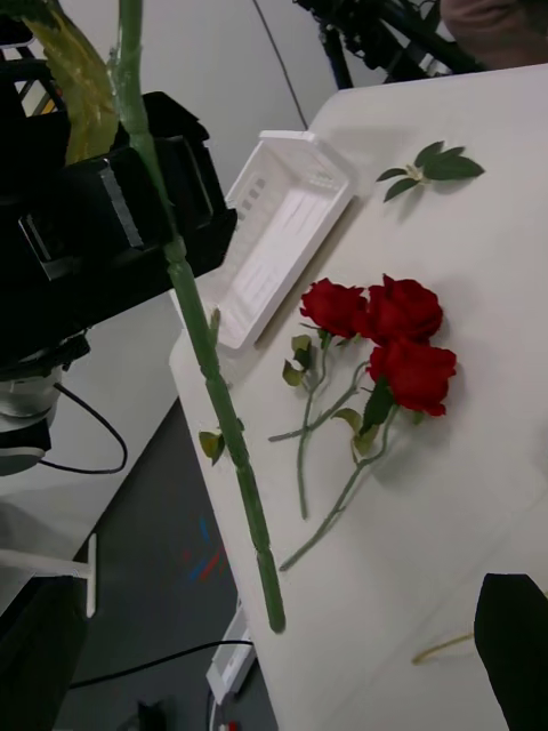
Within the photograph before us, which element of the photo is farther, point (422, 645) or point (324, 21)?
point (324, 21)

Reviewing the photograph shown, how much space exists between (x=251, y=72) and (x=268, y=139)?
1613 millimetres

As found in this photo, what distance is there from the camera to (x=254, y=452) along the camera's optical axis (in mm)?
669

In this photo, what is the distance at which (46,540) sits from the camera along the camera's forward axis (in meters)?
2.970

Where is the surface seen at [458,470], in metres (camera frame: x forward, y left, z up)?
(0.402, -0.171, -0.093)

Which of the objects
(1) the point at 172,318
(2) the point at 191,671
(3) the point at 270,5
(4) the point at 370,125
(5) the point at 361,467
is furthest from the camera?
(1) the point at 172,318

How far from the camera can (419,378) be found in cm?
41.8

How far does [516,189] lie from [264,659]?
583 mm

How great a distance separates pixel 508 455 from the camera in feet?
1.224

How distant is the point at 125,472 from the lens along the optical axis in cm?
297.6

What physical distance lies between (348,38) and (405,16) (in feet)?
0.474

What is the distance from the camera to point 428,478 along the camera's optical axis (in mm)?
423

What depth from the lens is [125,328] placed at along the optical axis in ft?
8.172

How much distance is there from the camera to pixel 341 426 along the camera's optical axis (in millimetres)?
545

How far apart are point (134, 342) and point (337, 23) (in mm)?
1953

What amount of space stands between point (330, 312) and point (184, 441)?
2157mm

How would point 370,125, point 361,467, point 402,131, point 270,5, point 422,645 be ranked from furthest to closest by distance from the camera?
point 270,5 > point 370,125 > point 402,131 > point 361,467 > point 422,645

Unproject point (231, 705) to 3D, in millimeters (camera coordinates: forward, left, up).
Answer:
(1496, 125, -1141)

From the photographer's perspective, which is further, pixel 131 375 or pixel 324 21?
pixel 131 375

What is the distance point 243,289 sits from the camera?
90.5 cm

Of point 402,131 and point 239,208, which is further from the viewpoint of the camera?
point 239,208

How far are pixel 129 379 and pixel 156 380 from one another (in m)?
0.164

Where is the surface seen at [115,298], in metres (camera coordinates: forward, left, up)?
(0.152, 0.052, 0.023)
